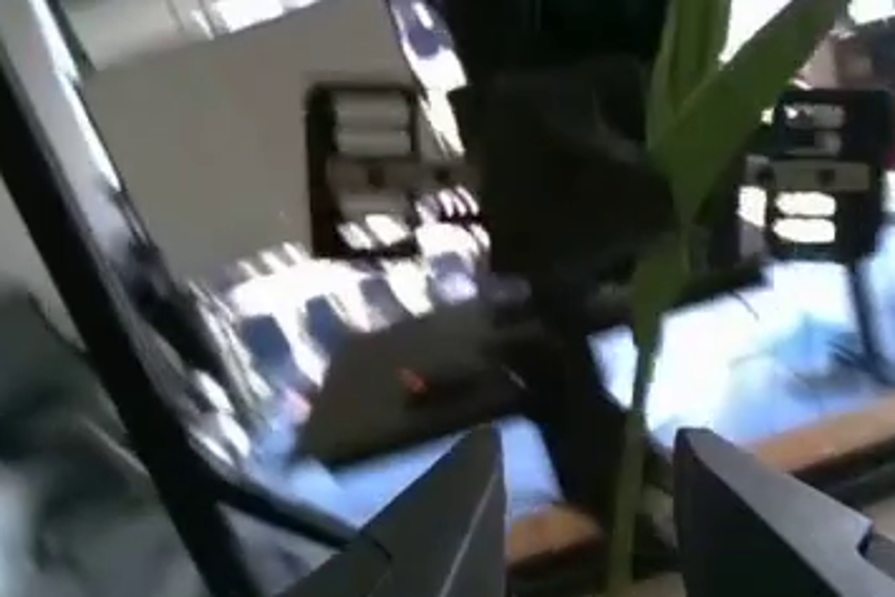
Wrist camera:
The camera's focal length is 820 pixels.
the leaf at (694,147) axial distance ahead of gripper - 90 millimetres
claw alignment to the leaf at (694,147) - 27 millimetres to the right, 28 millimetres up
